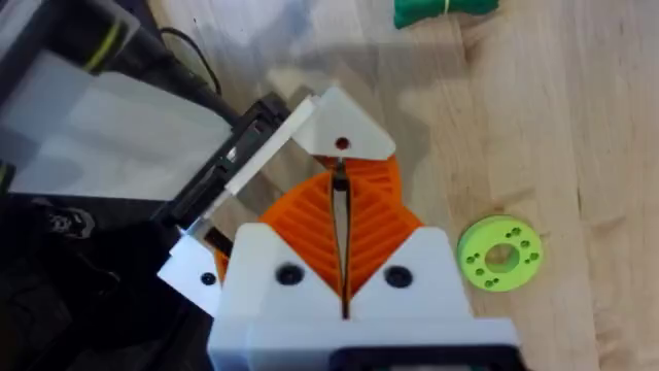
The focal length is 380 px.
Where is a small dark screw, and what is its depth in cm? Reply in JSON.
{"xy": [399, 278], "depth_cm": 11.8}
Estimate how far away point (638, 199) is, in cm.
42.6
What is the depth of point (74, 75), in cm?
12.2
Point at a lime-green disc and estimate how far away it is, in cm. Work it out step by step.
Position in the image: (499, 231)
Edge pixels: (471, 282), (528, 225)
Span in the image = sqrt((528 - 471)**2 + (282 - 225)**2) = 81 px
Actual span ~ 9.0 cm
Distance from the camera = focal length * actual span / span in the image = 380 * 9.0 / 81 = 42.2 cm
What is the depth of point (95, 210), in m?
1.307
